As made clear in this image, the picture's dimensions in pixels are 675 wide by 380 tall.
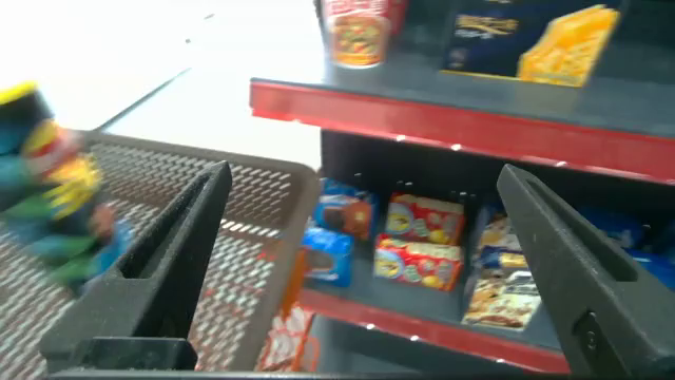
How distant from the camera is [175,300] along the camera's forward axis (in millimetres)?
84

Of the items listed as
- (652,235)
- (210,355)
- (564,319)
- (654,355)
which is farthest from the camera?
(652,235)

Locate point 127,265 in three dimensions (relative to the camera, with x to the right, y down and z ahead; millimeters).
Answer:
(-49, 17, 81)

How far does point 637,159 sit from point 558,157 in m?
0.07

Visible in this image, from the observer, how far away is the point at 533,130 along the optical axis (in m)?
0.34

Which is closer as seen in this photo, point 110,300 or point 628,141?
point 110,300

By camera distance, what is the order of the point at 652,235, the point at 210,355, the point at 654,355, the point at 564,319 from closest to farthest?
the point at 654,355, the point at 564,319, the point at 210,355, the point at 652,235

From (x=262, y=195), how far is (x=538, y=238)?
0.943 feet

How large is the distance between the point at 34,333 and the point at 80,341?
0.33 m

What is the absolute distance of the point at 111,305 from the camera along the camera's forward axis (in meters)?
0.07

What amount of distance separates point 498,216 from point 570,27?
0.30 m

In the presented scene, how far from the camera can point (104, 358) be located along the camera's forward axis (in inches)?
2.44

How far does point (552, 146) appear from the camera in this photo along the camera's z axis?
0.34 m

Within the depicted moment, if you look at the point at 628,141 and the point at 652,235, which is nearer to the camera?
the point at 628,141

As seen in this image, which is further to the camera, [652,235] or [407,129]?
[652,235]

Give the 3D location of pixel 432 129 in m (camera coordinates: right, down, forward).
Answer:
(0.101, -0.067, 0.356)

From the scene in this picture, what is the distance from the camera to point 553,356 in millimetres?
541

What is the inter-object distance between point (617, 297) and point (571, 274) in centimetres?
1.3

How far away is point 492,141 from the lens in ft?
1.14

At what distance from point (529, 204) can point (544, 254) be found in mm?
16

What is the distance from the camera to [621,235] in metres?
0.58

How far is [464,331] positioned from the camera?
22.41 inches

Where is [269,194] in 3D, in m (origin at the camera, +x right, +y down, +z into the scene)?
(-0.066, 0.000, 0.351)
